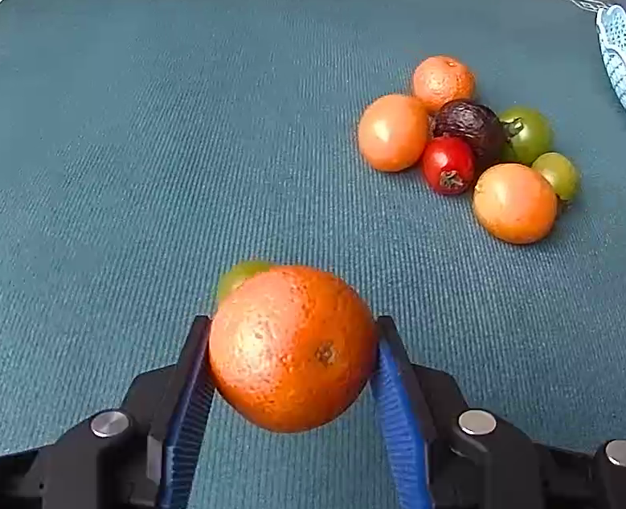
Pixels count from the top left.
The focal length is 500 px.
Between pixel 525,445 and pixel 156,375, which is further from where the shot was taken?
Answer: pixel 156,375
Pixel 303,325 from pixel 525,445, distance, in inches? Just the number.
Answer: 2.0
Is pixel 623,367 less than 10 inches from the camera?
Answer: Yes
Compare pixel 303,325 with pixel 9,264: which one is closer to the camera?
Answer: pixel 303,325
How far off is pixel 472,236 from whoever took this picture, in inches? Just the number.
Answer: 9.1
